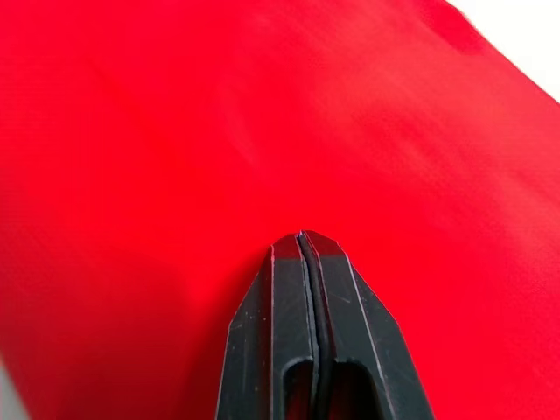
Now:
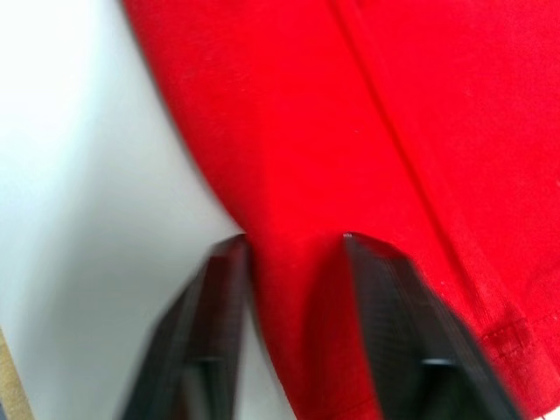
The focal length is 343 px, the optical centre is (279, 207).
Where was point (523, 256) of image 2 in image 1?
out of view
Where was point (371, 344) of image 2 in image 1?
on the gripper
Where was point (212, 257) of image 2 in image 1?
on the gripper
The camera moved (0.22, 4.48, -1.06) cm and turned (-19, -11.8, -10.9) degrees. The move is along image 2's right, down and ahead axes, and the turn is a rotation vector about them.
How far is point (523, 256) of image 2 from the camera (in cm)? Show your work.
In image 1: out of view, so can't triangulate
Depth: about 10.8 cm
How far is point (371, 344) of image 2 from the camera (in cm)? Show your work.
In image 1: it moves with the camera, so can't triangulate
Depth: about 7.6 cm
